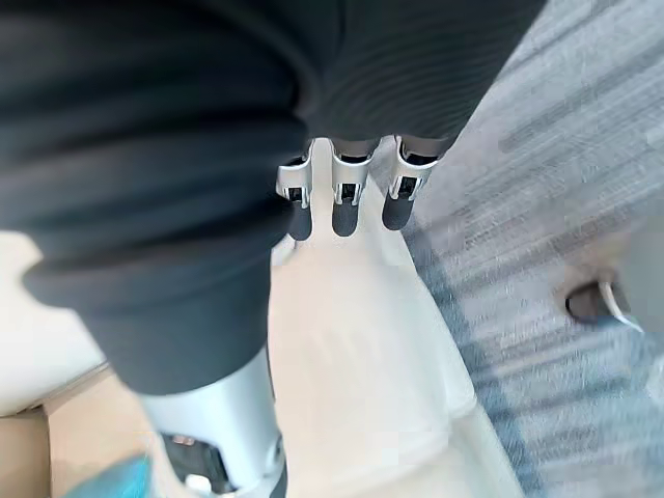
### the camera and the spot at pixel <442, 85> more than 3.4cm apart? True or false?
true

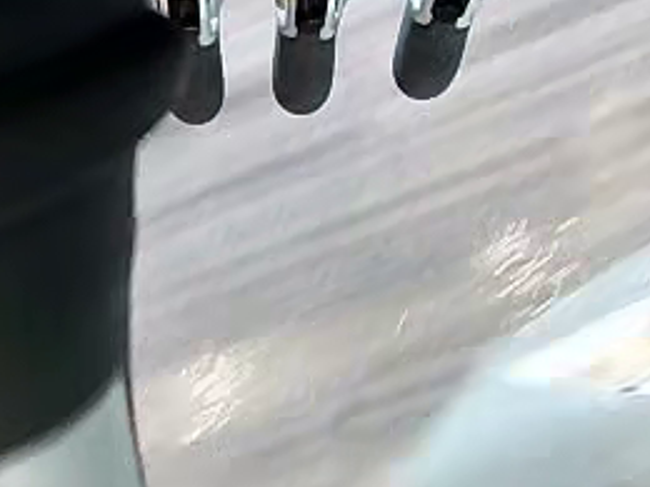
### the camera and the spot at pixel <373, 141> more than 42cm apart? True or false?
true

